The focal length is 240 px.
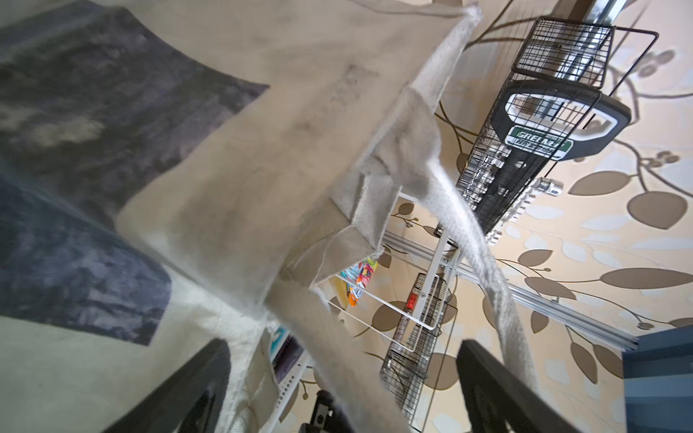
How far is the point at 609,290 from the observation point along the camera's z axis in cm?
64.5

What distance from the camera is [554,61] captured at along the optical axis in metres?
0.360

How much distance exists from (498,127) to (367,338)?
0.709 meters

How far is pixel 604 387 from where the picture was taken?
69.3cm

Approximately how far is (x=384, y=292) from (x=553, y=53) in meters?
0.755

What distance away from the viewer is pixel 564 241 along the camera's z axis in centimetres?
60.4

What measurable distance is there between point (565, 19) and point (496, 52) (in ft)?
0.299

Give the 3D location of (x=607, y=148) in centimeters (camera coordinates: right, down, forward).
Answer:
(46.6, -11.4, 42.6)

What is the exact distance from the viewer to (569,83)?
266mm

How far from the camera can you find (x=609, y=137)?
0.923 ft

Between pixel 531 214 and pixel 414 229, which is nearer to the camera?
pixel 531 214

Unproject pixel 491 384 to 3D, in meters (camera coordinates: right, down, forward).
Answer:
(0.041, 0.044, 0.067)

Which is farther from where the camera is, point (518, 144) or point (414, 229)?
point (414, 229)

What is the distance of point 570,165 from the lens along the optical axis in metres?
0.475

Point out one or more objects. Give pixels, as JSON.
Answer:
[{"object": "cloth strap", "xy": [337, 348]}]

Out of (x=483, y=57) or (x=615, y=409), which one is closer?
(x=483, y=57)

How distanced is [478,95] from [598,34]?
0.549 ft

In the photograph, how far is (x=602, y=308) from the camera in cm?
70.2
